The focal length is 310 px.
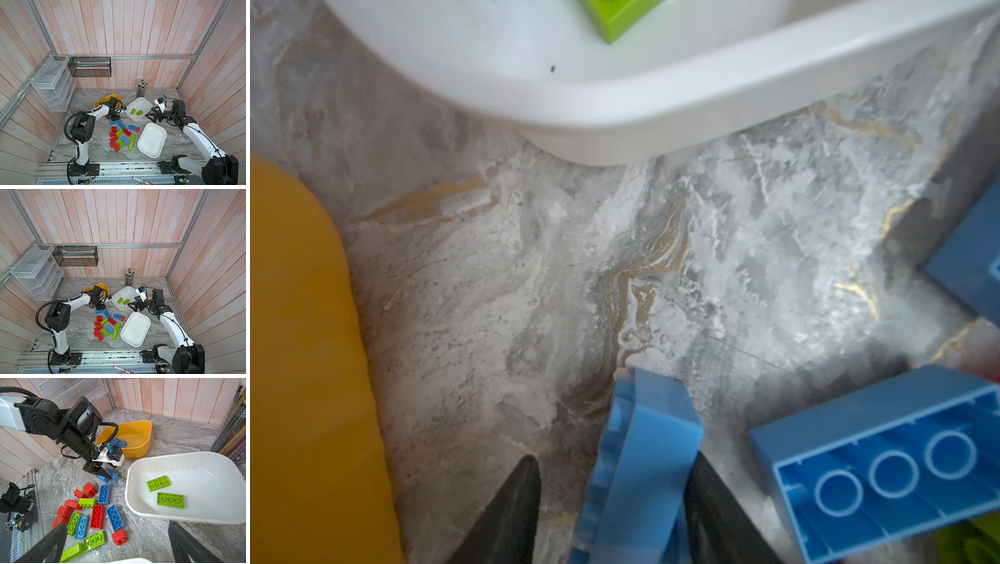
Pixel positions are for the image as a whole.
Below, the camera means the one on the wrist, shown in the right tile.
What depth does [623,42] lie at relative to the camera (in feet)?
0.346

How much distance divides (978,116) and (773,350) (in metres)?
0.095

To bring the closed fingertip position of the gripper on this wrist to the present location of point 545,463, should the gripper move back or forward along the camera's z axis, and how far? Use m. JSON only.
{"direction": "forward", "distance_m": 0.024}

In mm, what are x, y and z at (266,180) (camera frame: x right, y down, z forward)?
(-108, -29, 90)

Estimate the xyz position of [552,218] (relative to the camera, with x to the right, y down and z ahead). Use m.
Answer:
(-0.026, -0.021, 0.112)

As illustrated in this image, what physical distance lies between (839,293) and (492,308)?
0.122m

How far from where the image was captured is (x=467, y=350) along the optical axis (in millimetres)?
115

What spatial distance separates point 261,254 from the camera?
7.8 cm

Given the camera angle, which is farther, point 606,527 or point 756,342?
point 756,342

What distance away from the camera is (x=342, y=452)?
0.309 feet

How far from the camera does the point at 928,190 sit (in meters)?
0.110

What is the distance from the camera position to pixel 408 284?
0.374 ft

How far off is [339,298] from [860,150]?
7.10 inches

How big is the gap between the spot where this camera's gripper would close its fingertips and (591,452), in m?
0.026

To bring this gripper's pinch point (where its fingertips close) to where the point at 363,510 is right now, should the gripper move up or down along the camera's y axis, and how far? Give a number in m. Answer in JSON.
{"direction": "down", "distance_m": 0.018}

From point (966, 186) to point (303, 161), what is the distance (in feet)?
0.757

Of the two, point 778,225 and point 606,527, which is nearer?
point 606,527

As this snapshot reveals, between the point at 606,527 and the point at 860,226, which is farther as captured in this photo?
the point at 860,226

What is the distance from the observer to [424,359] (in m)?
0.116

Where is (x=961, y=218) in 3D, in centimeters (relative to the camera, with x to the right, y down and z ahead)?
(11.0, -1.9, 11.0)

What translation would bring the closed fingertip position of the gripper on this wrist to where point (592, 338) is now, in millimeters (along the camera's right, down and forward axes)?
(-7, -34, 22)

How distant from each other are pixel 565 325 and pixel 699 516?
6.7cm

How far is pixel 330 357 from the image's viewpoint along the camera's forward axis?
0.095m

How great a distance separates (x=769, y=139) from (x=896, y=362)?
0.084 m

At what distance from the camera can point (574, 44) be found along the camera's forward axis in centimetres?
10.6
